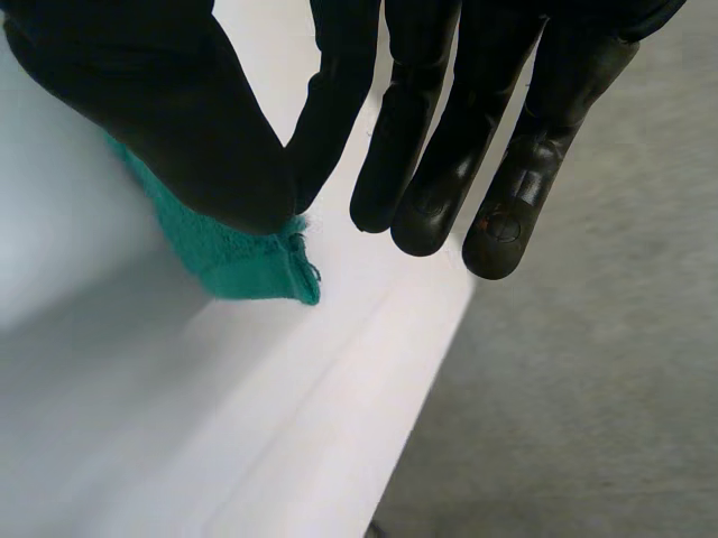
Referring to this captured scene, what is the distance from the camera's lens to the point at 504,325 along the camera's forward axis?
829 mm

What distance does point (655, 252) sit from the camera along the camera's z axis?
0.665 metres

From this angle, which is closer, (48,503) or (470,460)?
(48,503)

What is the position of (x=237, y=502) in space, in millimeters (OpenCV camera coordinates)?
(-85, 172, 317)

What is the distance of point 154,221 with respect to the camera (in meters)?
0.332

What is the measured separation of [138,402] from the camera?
28.4 cm

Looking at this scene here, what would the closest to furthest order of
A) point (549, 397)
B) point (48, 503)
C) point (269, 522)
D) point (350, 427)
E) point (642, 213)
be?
point (48, 503)
point (269, 522)
point (350, 427)
point (642, 213)
point (549, 397)

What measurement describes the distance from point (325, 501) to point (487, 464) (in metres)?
0.744

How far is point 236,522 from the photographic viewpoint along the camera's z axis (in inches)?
12.32

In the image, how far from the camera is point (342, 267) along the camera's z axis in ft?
1.637

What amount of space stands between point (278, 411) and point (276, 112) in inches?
13.44

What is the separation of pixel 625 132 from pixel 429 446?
79.2 centimetres

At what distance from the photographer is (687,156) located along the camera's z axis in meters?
0.597

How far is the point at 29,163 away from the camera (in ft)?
0.926

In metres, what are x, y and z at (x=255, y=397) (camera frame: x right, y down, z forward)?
(-0.080, 0.105, 0.352)

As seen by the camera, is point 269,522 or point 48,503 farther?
point 269,522

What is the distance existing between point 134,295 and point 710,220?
73.1 centimetres

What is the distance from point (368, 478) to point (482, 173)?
0.502 metres

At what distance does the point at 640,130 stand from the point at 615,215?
0.127 meters

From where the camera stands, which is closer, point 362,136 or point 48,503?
point 48,503

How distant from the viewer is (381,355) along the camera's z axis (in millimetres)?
503

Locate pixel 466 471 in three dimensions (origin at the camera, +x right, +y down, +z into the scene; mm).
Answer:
(262, 487, 1039)

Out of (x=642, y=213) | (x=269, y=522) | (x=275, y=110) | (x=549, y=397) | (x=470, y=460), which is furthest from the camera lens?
(x=470, y=460)
